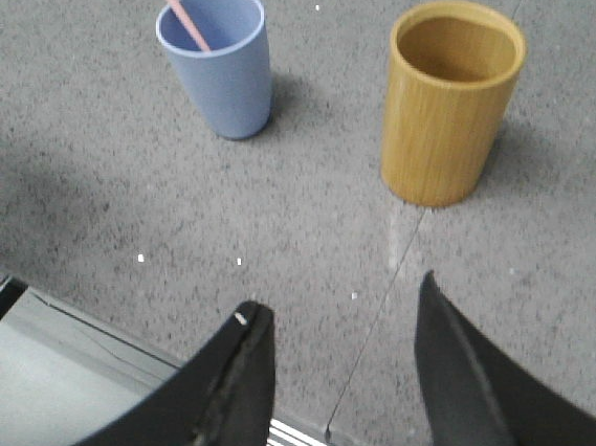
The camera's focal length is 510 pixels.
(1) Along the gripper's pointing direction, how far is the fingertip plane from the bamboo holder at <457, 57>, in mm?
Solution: 274
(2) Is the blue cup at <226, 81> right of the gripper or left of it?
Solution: left
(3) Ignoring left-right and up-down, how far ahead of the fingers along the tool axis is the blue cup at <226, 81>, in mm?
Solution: 281
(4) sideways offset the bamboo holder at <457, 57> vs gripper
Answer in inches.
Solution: 3.2 to the right
